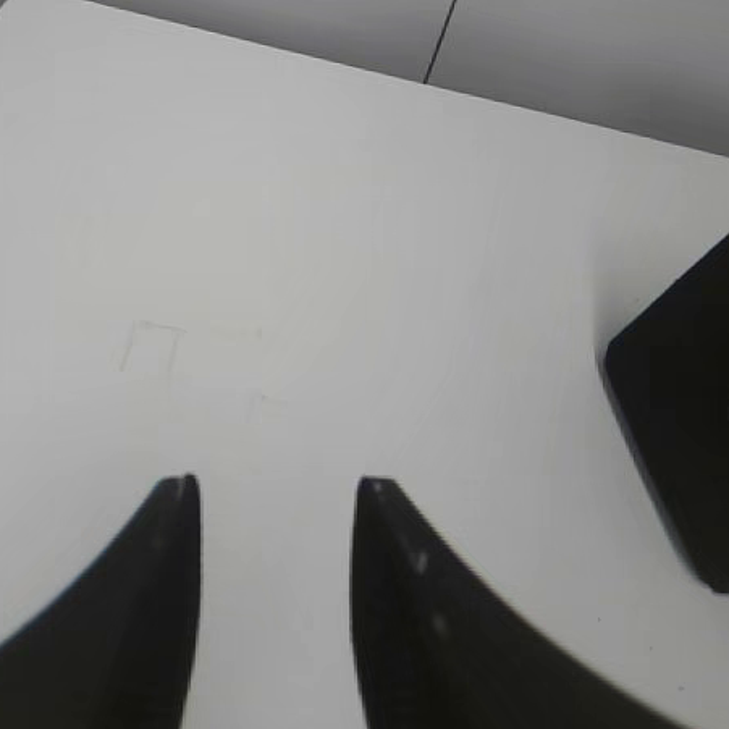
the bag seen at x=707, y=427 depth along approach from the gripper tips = 9in.
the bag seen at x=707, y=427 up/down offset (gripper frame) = 4in down.
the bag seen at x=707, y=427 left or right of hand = Right.
